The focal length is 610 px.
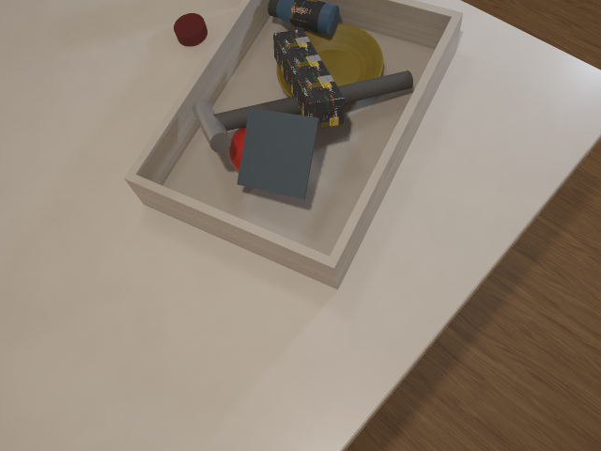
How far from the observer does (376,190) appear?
0.749m

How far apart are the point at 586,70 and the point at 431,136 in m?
0.231

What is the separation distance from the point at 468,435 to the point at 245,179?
99.8cm

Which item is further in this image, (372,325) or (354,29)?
(354,29)

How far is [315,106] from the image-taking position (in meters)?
0.741

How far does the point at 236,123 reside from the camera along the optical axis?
0.784 metres

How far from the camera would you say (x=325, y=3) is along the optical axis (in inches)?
34.64

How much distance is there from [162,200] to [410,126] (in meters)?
0.334

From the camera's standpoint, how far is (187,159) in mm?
871

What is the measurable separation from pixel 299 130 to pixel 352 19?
0.273 m

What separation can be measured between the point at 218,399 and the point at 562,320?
1121 mm

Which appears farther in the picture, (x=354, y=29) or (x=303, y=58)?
(x=354, y=29)

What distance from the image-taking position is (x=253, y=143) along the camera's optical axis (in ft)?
2.555

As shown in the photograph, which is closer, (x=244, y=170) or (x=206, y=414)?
(x=206, y=414)

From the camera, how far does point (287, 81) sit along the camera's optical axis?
2.749 ft

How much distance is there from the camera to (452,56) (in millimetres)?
885

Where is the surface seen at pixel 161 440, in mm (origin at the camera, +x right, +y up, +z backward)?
(-164, -252, -713)

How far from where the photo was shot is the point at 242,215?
2.699 ft

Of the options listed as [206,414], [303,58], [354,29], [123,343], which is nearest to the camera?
[206,414]

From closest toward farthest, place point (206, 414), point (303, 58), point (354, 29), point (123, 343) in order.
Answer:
point (206, 414) < point (123, 343) < point (303, 58) < point (354, 29)

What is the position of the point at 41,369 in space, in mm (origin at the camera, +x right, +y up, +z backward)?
(-329, -183, -766)

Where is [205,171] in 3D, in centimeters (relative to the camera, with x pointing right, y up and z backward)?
(-13.4, 7.6, -85.9)

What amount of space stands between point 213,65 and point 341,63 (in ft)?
0.616
